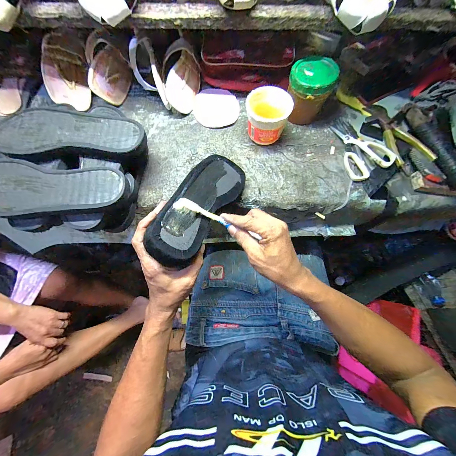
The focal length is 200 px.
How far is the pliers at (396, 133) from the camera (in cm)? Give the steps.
Edges: (371, 105), (432, 161)
Real size across the view: about 18.9 cm
Apparent size = sqrt((432 - 371)^2 + (161 - 105)^2) = 83 px
Depth = focal length * real size / apparent size = 200 * 18.9 / 83 = 45.5 cm
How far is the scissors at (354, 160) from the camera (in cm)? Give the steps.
Edges: (339, 121), (367, 179)
Real size across the view: about 14.7 cm
Apparent size = sqrt((367 - 339)^2 + (179 - 121)^2) = 64 px
Depth = focal length * real size / apparent size = 200 * 14.7 / 64 = 45.9 cm
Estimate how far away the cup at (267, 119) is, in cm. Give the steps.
Edges: (269, 86), (269, 145)
Real size across the view: about 12.9 cm
Apparent size = 145 - 86 = 59 px
Depth = focal length * real size / apparent size = 200 * 12.9 / 59 = 43.7 cm
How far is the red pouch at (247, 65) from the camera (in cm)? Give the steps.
Edges: (200, 57), (295, 59)
Real size across the view: about 23.2 cm
Apparent size = sqrt((295 - 200)^2 + (59 - 57)^2) = 95 px
Depth = focal length * real size / apparent size = 200 * 23.2 / 95 = 48.8 cm
